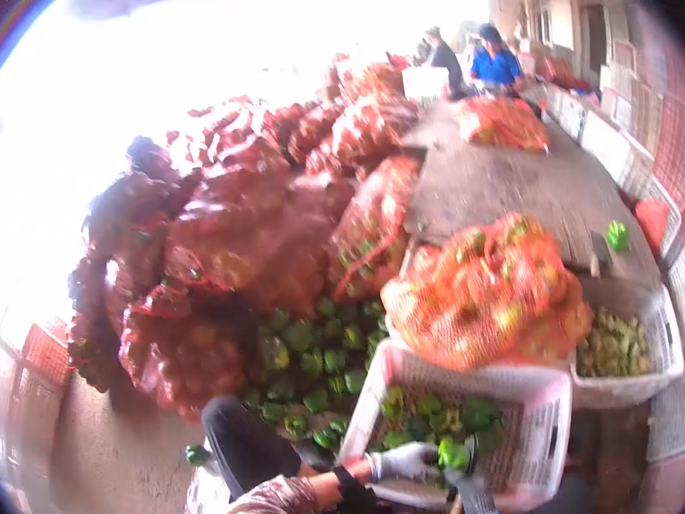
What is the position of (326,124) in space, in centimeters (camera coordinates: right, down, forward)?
(-12.7, -104.7, 188.9)

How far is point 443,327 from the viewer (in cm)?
47.7

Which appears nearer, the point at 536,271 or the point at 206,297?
the point at 536,271

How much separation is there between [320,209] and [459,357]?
979 mm

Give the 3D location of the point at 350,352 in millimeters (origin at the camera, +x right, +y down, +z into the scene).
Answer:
(27, 335, 883)

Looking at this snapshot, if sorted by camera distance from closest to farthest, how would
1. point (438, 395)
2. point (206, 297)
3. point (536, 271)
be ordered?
point (536, 271) → point (438, 395) → point (206, 297)

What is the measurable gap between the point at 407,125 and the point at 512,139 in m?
0.64

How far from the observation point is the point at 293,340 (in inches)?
36.35

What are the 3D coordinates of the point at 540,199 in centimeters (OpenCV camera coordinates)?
(71.2, -23.0, 73.8)

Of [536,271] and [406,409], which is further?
[406,409]

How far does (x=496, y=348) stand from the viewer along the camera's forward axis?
43.1 centimetres

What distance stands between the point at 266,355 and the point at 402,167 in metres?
1.06

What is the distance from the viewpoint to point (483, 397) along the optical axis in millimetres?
663

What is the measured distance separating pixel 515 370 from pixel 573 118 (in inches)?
59.82

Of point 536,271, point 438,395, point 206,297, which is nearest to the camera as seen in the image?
point 536,271

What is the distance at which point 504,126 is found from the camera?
2.991 ft

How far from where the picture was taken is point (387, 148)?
141.0 cm

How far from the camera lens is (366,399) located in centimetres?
54.1

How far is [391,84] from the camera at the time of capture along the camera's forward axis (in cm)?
261.7

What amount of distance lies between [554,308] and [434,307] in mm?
285

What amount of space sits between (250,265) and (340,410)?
2.043 feet

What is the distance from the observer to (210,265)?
936 mm

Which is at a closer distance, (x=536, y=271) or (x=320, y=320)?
(x=536, y=271)
